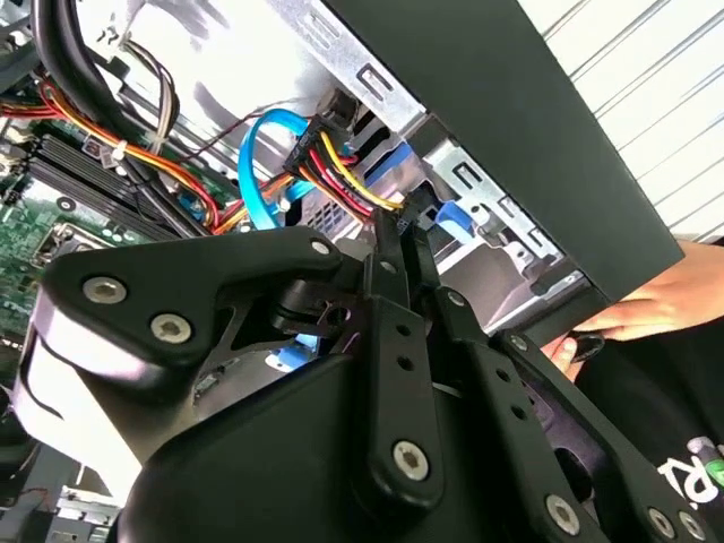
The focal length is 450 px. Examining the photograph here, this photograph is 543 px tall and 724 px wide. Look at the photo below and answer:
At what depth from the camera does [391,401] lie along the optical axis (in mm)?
73

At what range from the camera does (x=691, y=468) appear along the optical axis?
488mm

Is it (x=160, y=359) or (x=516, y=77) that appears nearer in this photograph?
(x=160, y=359)

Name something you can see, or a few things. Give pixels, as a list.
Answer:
- light blue flat data cable (247, 171)

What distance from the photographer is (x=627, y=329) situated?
41.8 centimetres

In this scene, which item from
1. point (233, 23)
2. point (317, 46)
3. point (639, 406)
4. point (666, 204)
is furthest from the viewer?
point (639, 406)

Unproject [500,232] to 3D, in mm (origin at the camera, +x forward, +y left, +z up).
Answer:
(193, -60, 16)

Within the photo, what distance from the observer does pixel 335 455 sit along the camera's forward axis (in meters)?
0.068

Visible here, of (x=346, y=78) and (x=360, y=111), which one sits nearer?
(x=346, y=78)

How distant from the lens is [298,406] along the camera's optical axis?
0.072 m

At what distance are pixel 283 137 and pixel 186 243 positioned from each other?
24.4 centimetres

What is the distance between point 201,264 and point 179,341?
0.071 ft

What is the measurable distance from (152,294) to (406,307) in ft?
0.199

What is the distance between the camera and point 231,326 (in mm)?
98

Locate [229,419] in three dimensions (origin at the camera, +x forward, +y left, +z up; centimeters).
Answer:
(6.5, 1.9, -2.2)

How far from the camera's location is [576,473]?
9.9cm

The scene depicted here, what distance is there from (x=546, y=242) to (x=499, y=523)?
136 millimetres

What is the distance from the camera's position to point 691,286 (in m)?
0.382
